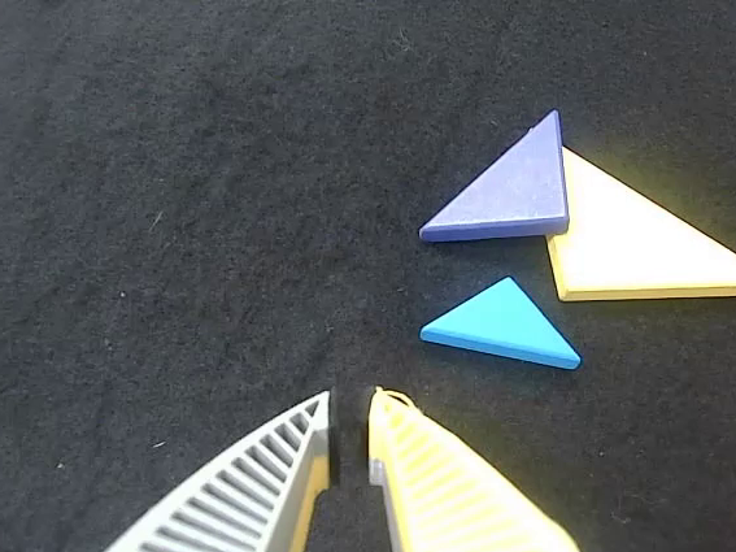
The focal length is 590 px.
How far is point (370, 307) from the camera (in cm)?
19.4
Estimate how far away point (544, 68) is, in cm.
24.3
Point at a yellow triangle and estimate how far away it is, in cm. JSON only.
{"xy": [636, 247], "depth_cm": 19.3}
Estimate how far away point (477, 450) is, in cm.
17.3
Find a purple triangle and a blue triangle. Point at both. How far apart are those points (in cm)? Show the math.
Purple triangle: at (506, 195), depth ≈ 19.8 cm
Blue triangle: at (500, 325), depth ≈ 18.1 cm
Gap in the image plane ≈ 4.3 cm
Depth gap = 19.8 - 18.1 = 1.7 cm
Total distance = sqrt(gap in the image plane^2 + depth gap^2) = sqrt(4.3^2 + 1.7^2) = 4.6 cm
